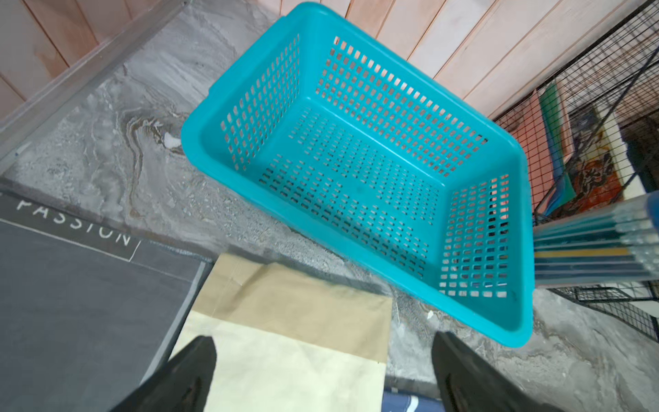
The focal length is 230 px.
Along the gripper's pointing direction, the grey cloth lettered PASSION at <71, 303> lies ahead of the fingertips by 7.8 centimeters.
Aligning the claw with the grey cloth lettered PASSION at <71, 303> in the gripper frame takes 21.4 centimeters left and 6.6 centimeters down.
